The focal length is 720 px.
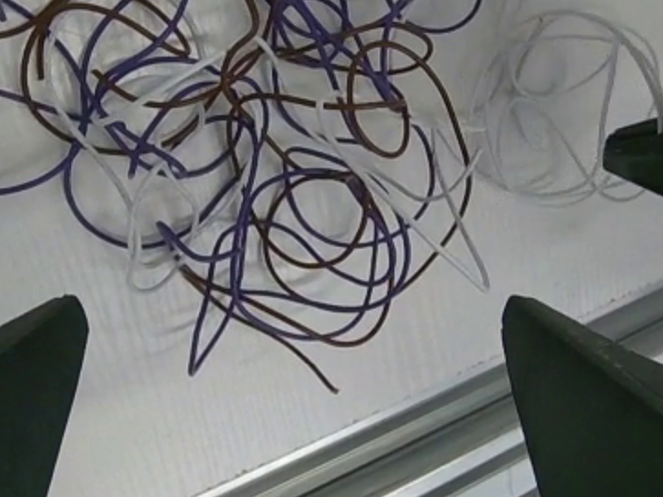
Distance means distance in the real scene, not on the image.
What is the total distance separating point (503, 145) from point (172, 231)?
0.144m

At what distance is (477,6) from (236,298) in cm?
14.6

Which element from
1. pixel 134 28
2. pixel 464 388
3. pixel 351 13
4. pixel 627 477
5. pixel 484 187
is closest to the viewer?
pixel 627 477

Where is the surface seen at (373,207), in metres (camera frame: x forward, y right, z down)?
(0.276, 0.016, -0.016)

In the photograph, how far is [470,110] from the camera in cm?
29.0

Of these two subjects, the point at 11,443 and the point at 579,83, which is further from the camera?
the point at 579,83

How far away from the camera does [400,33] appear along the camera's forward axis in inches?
10.51

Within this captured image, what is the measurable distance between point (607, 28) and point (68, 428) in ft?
0.892

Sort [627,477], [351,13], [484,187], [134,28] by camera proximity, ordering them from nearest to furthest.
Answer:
[627,477] < [134,28] < [351,13] < [484,187]

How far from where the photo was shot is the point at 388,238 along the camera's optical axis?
28.2 cm

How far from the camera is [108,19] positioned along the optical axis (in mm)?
217

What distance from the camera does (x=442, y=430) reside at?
0.328m

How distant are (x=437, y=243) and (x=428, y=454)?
3.85 inches

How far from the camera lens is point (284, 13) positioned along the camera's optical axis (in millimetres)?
243

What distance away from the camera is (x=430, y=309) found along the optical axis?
304 mm

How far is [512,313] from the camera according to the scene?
0.149 metres

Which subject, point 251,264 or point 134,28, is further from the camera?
point 251,264

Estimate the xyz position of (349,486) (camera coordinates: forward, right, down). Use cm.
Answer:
(30.9, 0.8, 10.2)

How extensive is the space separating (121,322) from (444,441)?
0.163 metres

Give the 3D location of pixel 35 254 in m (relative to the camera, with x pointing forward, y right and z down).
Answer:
(0.224, -0.094, 0.002)

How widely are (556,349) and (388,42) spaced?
0.167 metres

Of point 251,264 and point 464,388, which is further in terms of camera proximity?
point 464,388

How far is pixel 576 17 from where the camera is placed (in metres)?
0.304
